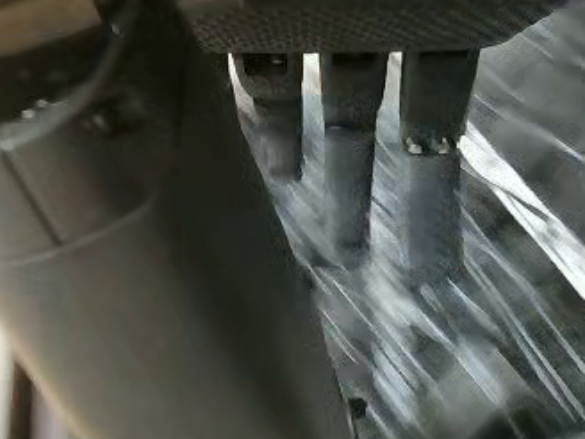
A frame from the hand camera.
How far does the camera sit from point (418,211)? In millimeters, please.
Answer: around 131 millimeters
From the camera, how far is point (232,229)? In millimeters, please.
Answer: around 58 millimeters
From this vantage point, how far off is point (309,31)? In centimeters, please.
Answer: around 7.2 centimeters
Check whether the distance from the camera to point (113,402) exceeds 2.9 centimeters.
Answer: yes
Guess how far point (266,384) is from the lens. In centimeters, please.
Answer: around 6.6 centimeters
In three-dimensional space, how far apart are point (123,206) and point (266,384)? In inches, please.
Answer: around 1.2 inches
